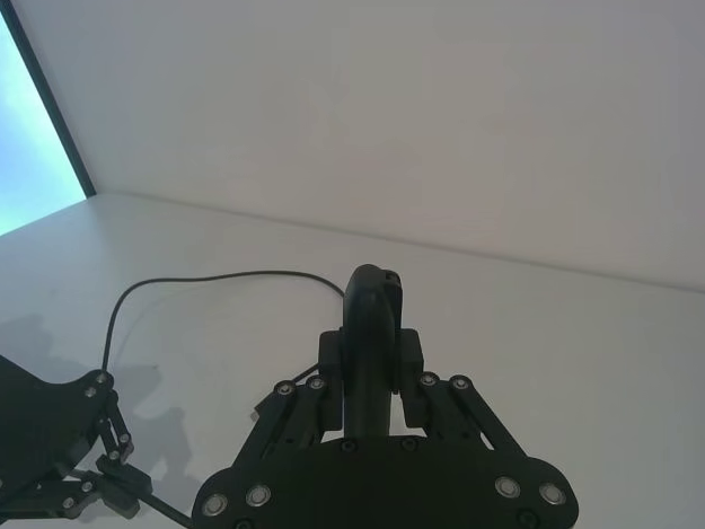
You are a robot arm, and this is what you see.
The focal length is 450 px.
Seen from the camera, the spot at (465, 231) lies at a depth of 581 mm.
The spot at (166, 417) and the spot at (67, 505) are 160 mm apart.
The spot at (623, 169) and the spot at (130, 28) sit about 679 mm from each other.
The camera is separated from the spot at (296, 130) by 608 mm.
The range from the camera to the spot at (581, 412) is 350 mm.
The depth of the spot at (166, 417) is 379 mm.
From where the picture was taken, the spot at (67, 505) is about 220 mm away.
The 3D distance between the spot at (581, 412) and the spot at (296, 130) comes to 474 mm.
